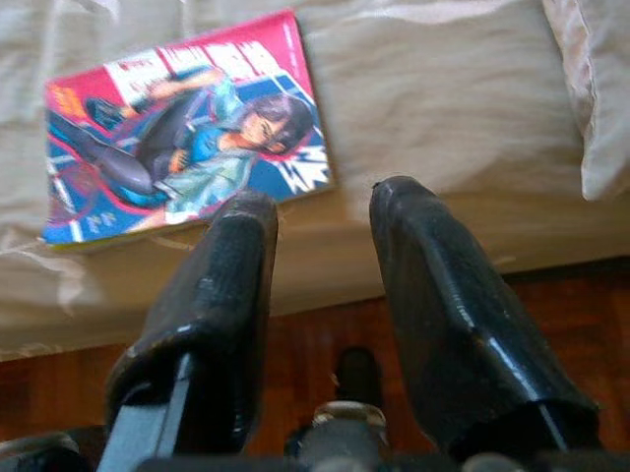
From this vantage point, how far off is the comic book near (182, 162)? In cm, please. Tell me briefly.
The comic book near (182, 162) appears at a camera distance of 29 centimetres.
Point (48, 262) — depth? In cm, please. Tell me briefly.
The camera sees point (48, 262) at a depth of 31 centimetres.
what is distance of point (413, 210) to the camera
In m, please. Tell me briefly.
The z-distance from the camera to point (413, 210) is 0.08 metres.
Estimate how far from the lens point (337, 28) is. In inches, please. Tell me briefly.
The camera sees point (337, 28) at a depth of 12 inches.
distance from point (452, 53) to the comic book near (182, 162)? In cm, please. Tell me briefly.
The distance of point (452, 53) from the comic book near (182, 162) is about 21 centimetres.
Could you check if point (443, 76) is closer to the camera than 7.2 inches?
nope
